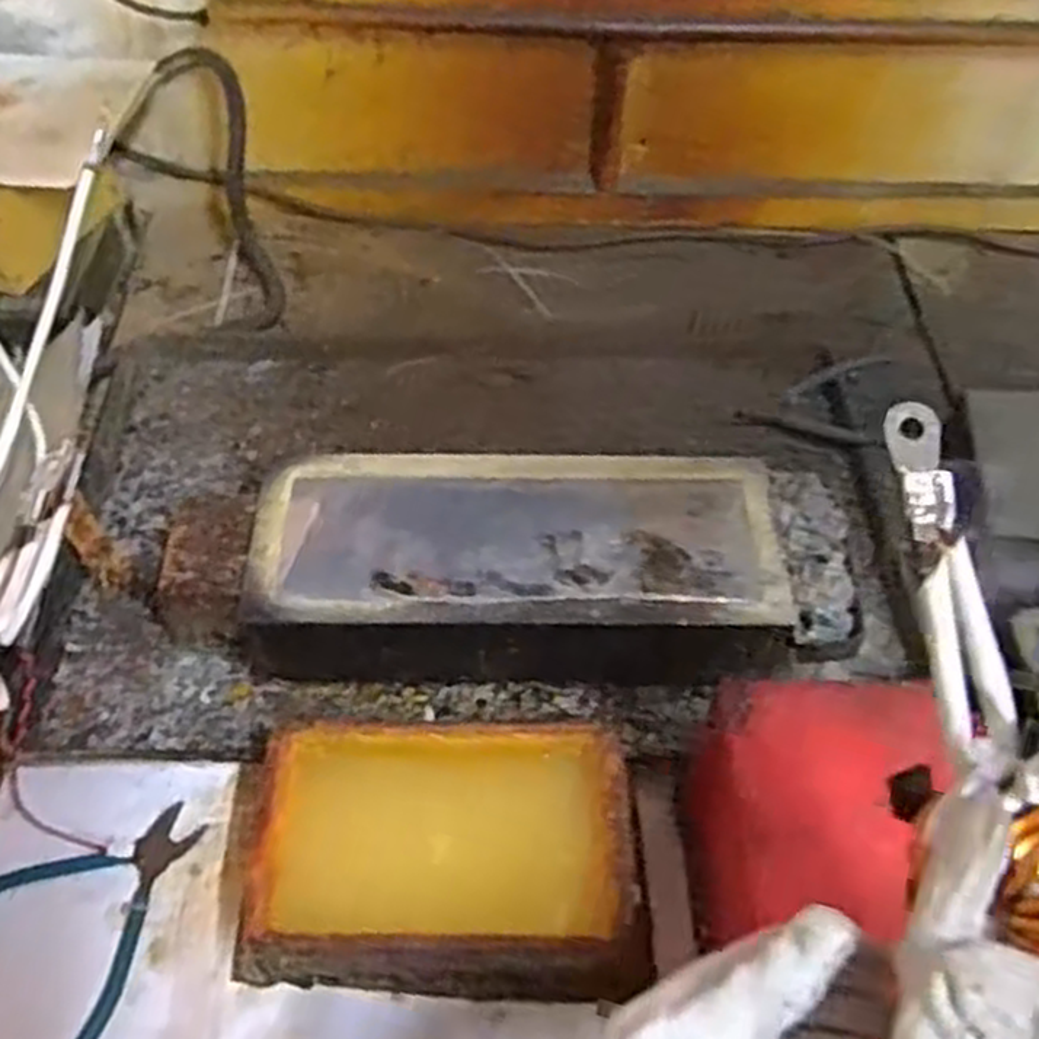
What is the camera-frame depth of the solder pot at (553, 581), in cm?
73.1
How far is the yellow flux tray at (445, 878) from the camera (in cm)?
61.2
